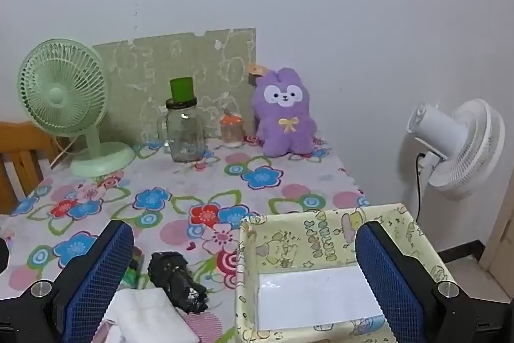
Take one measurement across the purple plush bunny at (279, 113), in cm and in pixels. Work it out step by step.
Physical size ≈ 12.1 cm
Edges: (257, 116), (309, 109)
Apparent size = √((309 - 257)² + (116 - 109)²) = 52 px
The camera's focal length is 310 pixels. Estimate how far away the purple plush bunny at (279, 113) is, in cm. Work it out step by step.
Depth = focal length · physical size / apparent size = 310 · 12.1 / 52 = 72.1 cm
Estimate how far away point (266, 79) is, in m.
0.745
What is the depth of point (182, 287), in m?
0.334
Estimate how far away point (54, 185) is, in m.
0.623
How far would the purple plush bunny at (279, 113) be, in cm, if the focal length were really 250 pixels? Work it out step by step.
Depth = focal length · physical size / apparent size = 250 · 12.1 / 52 = 58.2 cm
